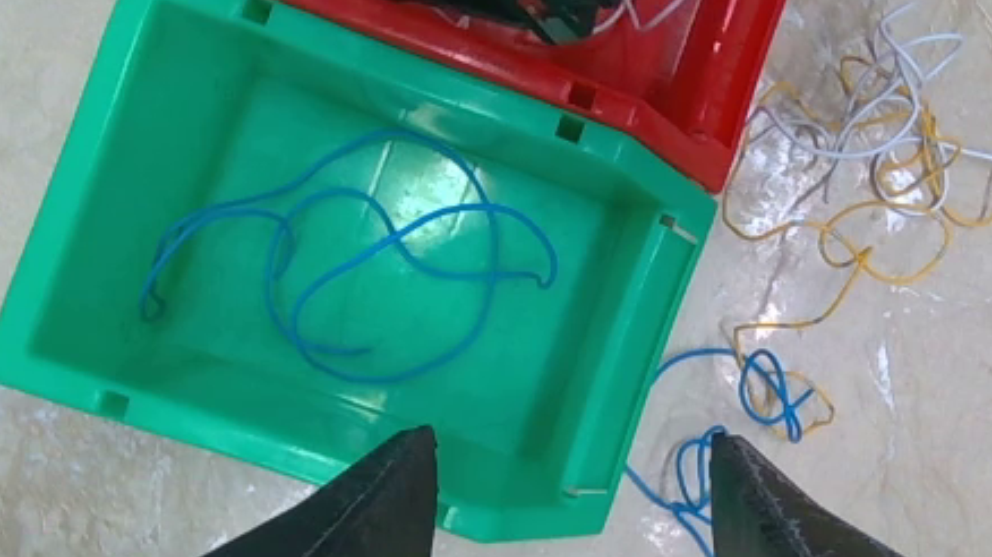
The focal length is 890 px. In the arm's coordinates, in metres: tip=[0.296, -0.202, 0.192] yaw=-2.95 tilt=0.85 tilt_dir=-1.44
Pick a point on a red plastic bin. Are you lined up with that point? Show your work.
Red plastic bin: pixel (673, 84)
Where the gripper would land, going straight down: (554, 375)
Gap right in the picture ≈ 0.042 m
Gap up in the picture ≈ 0.105 m
Picture right, in the arm's axes = (cos(yaw), sin(yaw)) = (cos(-2.95), sin(-2.95)) = (-0.982, -0.190)
Picture up, in the arm's axes = (-sin(yaw), cos(yaw)) = (0.190, -0.982)
Move = gap right · picture right + gap up · picture up = 0.042 · (-0.982, -0.190) + 0.105 · (0.190, -0.982) = (-0.021, -0.111) m
Target = tip + move = (0.296, -0.202) + (-0.021, -0.111) = (0.275, -0.313) m
Distance to move = √((-0.021)² + (-0.111)²) = 0.113 m
Lined up (within 0.02 m)? 0.113 ≥ 0.02, so no
